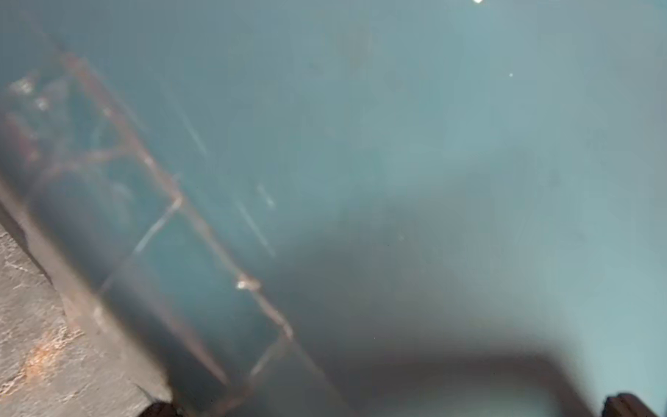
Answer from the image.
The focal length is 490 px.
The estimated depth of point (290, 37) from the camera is 8.4 centimeters.
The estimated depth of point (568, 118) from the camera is 11.1 centimeters.
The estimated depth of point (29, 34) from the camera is 6.4 centimeters.
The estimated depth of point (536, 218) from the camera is 10.0 centimeters.
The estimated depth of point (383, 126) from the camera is 8.8 centimeters.
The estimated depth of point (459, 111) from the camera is 9.7 centimeters.
